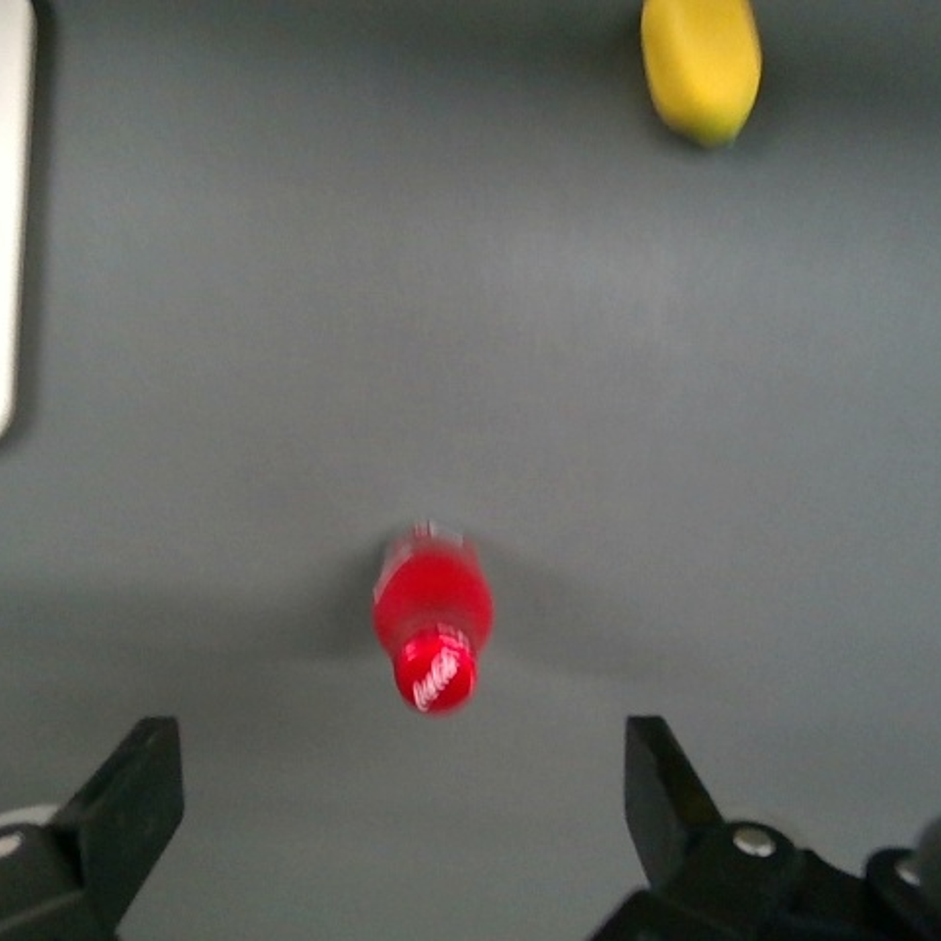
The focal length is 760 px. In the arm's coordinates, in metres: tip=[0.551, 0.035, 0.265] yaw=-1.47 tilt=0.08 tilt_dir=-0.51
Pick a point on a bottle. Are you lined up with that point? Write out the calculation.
Bottle: at (430, 596)
Where the gripper would land: (404, 576)
Error right in the picture ≈ 0.011 m
Error up in the picture ≈ -0.005 m
Picture right, in the arm's axes = (cos(yaw), sin(yaw)) = (cos(-1.47), sin(-1.47)) = (0.101, -0.995)
Picture up, in the arm's axes = (-sin(yaw), cos(yaw)) = (0.995, 0.101)
Move = error right × picture right + error up × picture up = 0.011 × (0.101, -0.995) + (-0.005) × (0.995, 0.101) = (-0.004, -0.011) m
Target = tip + move = (0.551, 0.035) + (-0.004, -0.011) = (0.547, 0.024) m
Length of the move = √((-0.004)² + (-0.011)²) = 0.012 m
Lined up (within 0.02 m)? 0.012 < 0.02, so yes
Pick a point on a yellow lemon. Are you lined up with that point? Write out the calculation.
Yellow lemon: at (700, 44)
Where the gripper would land: (404, 576)
Error right in the picture ≈ 0.153 m
Error up in the picture ≈ 0.247 m
Picture right, in the arm's axes = (cos(yaw), sin(yaw)) = (cos(-1.47), sin(-1.47)) = (0.101, -0.995)
Picture up, in the arm's axes = (-sin(yaw), cos(yaw)) = (0.995, 0.101)
Move = error right × picture right + error up × picture up = 0.153 × (0.101, -0.995) + 0.247 × (0.995, 0.101) = (0.261, -0.127) m
Target = tip + move = (0.551, 0.035) + (0.261, -0.127) = (0.812, -0.092) m
Length of the move = √(0.261² + (-0.127)²) = 0.290 m
Lined up (within 0.02 m)? 0.290 ≥ 0.02, so no
